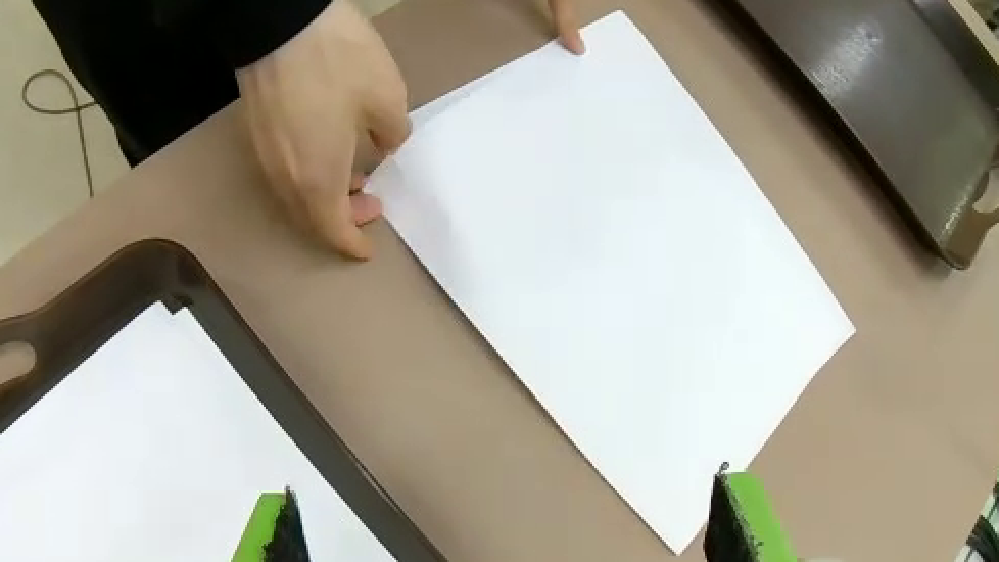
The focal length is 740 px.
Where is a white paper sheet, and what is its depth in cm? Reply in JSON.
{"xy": [566, 191], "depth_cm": 46.7}
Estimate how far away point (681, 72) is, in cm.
52.2
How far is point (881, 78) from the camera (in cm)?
58.2
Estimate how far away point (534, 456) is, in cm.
41.2
